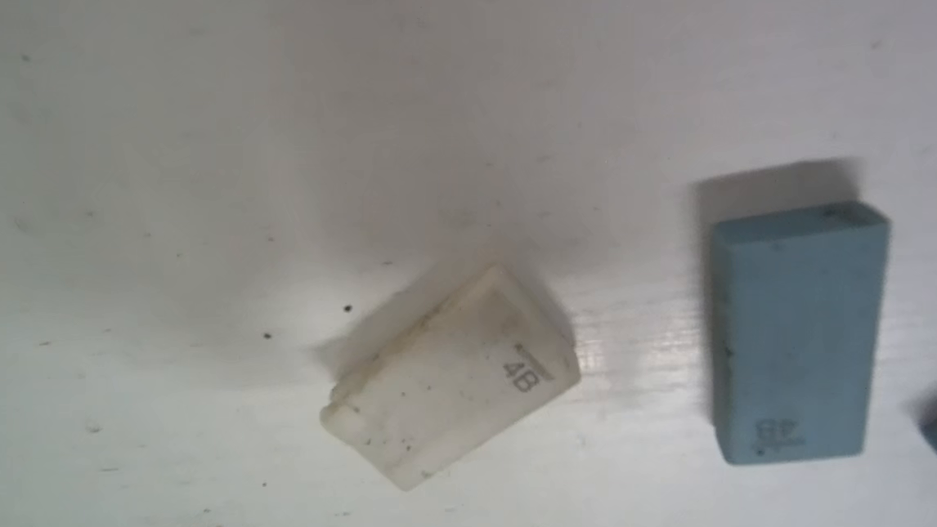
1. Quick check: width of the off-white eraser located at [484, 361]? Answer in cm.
In reality, the off-white eraser located at [484, 361] is 2.5 centimetres wide.
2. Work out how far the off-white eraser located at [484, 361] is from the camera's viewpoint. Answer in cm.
The depth of the off-white eraser located at [484, 361] is 9.8 centimetres.
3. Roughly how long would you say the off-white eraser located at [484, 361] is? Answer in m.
Judging from the image, the off-white eraser located at [484, 361] is about 0.045 metres long.
